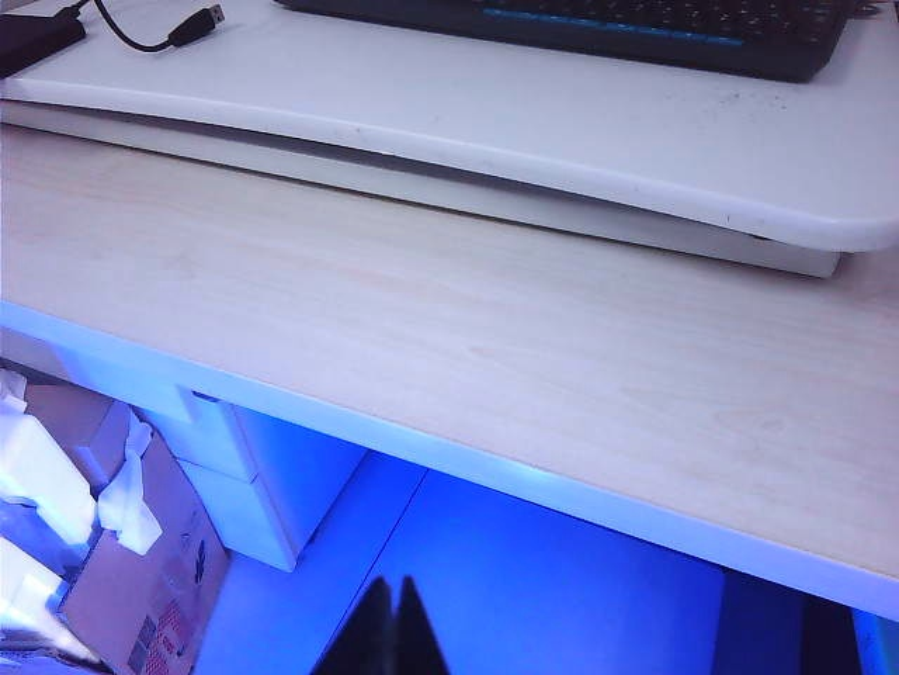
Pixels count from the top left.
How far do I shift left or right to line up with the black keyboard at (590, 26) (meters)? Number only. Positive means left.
-0.089
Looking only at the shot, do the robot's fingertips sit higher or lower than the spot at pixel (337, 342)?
lower
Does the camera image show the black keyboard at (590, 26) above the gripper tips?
yes
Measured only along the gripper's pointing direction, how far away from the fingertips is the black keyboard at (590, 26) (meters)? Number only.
0.415
